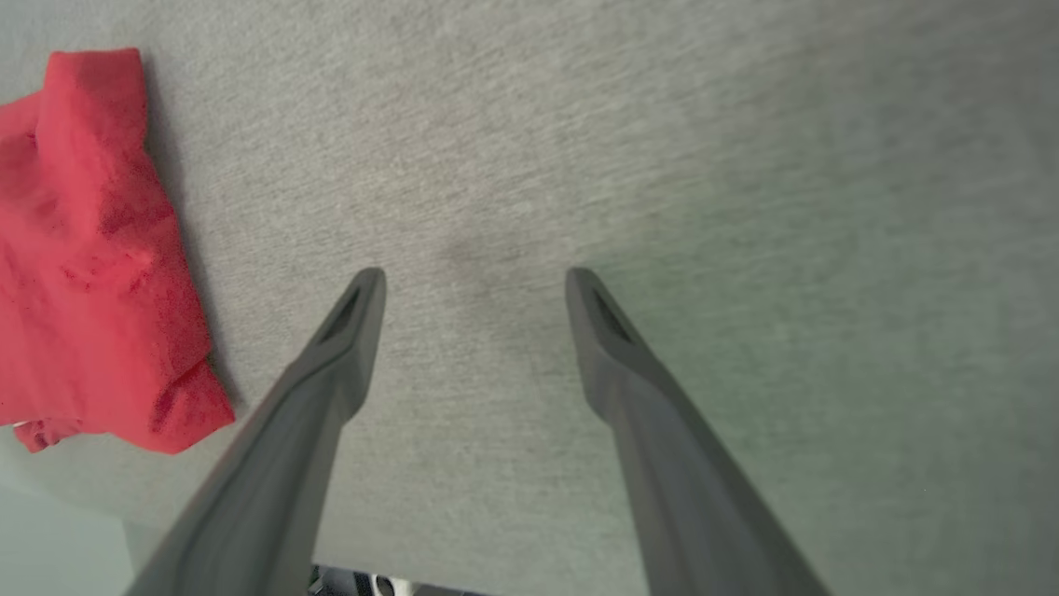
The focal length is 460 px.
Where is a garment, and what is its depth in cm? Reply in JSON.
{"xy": [67, 338], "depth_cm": 18.7}
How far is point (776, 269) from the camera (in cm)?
9.2
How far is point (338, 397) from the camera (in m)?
0.079
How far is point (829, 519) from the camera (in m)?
0.094
